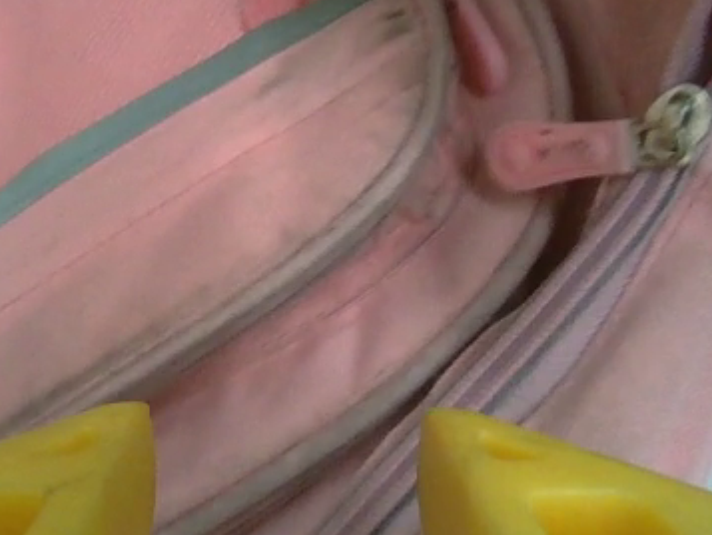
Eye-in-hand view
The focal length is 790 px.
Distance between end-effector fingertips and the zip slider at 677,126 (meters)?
0.09
